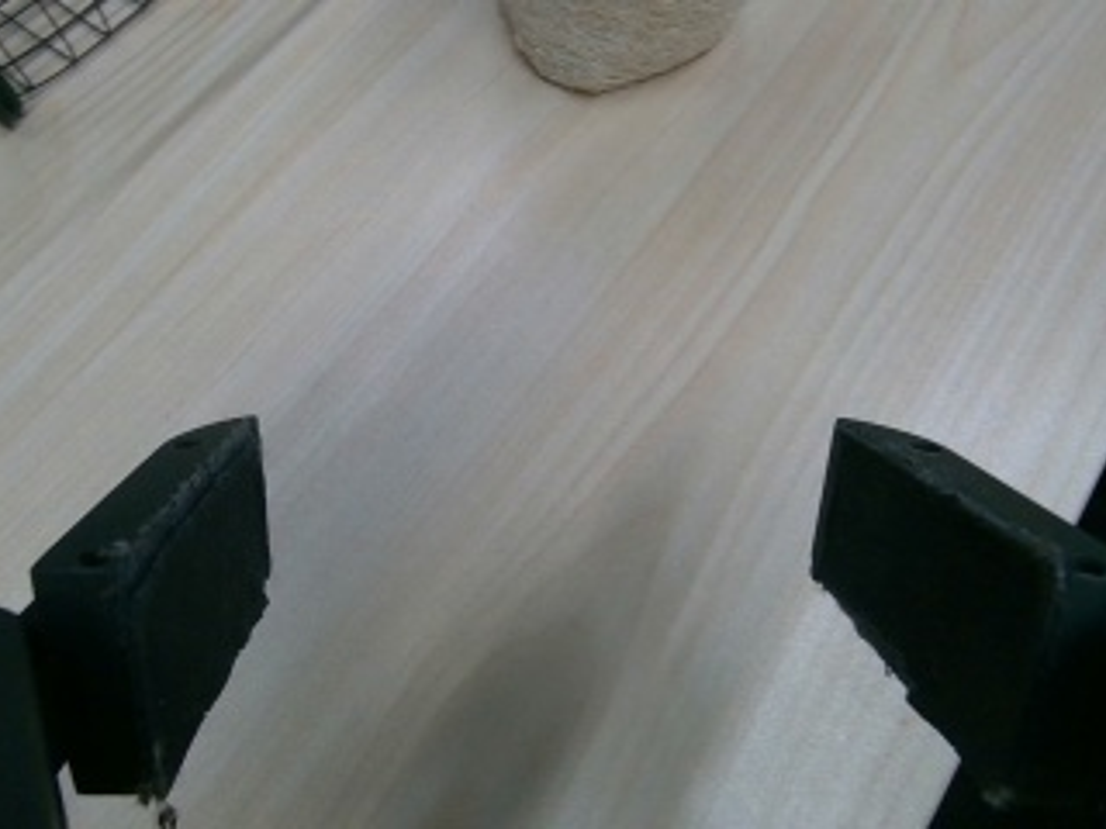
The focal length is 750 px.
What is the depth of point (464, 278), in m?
0.174
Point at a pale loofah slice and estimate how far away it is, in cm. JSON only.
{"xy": [596, 43], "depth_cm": 17.7}
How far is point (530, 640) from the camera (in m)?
0.147
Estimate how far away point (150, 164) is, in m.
0.188
